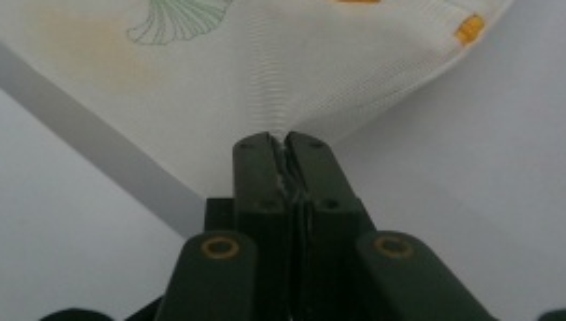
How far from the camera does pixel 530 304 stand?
13.5 cm

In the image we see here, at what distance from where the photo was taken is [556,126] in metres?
0.154

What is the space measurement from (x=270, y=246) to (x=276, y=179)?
0.048ft

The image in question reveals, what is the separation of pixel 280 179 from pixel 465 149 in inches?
3.24

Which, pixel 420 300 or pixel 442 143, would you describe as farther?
pixel 442 143

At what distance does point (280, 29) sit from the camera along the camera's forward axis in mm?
161

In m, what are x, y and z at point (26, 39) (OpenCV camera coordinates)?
(-0.096, -0.045, 0.166)

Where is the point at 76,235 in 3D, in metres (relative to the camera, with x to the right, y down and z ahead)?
(-0.063, 0.023, 0.139)

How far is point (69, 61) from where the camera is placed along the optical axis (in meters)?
0.162

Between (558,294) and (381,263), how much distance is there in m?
0.093

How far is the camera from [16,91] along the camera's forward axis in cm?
15.7

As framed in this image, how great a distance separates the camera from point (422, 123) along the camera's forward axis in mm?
149

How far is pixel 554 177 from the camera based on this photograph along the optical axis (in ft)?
0.485

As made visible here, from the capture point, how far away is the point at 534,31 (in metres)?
0.166

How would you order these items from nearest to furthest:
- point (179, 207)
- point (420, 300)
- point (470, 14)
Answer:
point (420, 300) < point (179, 207) < point (470, 14)

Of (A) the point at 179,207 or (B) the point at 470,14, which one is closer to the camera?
(A) the point at 179,207

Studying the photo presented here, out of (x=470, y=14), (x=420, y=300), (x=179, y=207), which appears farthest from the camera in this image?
(x=470, y=14)

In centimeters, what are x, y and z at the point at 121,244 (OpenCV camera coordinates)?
(-4.8, 2.5, 13.7)

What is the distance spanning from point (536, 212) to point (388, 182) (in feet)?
0.142

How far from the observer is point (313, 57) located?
150 millimetres

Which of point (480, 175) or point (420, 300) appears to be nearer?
point (420, 300)

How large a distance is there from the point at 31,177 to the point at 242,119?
7.1 cm

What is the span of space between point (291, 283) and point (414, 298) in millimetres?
25
